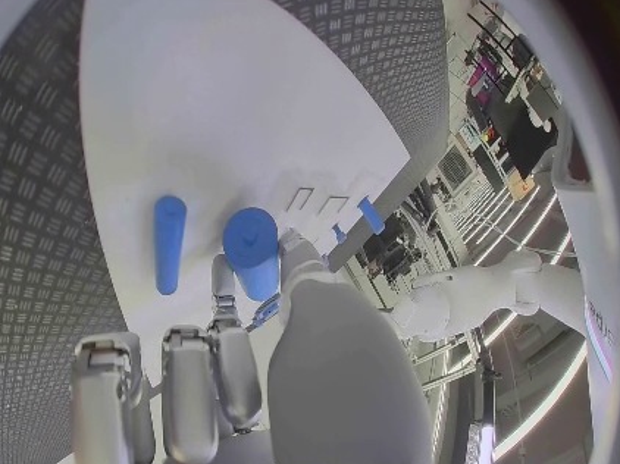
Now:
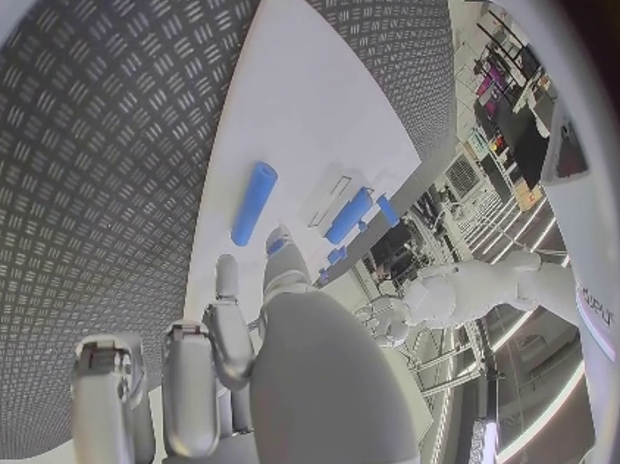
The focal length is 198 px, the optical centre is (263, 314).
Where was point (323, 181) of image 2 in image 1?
[278, 197]
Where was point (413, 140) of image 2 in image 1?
[399, 133]
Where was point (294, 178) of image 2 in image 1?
[231, 203]
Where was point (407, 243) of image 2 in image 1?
[399, 237]
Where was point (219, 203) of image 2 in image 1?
[131, 256]
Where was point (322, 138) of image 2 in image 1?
[261, 146]
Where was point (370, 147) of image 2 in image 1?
[341, 146]
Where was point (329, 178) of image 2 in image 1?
[286, 192]
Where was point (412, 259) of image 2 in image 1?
[404, 253]
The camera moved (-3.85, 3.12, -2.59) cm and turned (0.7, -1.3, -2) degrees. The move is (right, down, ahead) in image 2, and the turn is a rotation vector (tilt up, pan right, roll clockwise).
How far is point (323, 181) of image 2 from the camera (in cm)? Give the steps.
Match in image 1: (278, 197)
Lens distortion: too large to triangulate
Estimated depth: about 15.9 cm
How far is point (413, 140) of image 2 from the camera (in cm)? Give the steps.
Match in image 1: (399, 133)
Lens distortion: too large to triangulate
Estimated depth: about 18.4 cm
